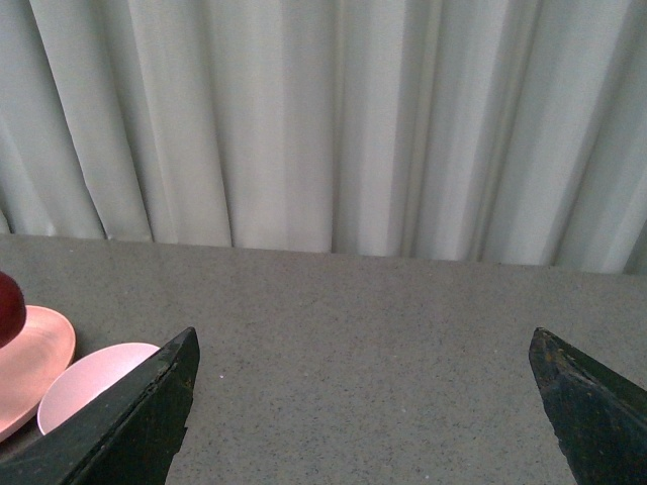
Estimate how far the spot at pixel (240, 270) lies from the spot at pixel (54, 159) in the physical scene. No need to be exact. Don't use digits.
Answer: thirty-four centimetres
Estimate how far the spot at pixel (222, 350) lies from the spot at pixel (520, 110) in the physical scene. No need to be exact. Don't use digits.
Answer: fifty-five centimetres
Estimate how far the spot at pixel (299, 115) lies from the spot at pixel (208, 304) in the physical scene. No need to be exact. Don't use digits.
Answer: thirty centimetres
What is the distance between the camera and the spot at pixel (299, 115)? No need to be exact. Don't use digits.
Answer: fifty-eight centimetres
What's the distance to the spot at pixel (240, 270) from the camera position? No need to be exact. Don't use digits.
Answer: sixty-five centimetres
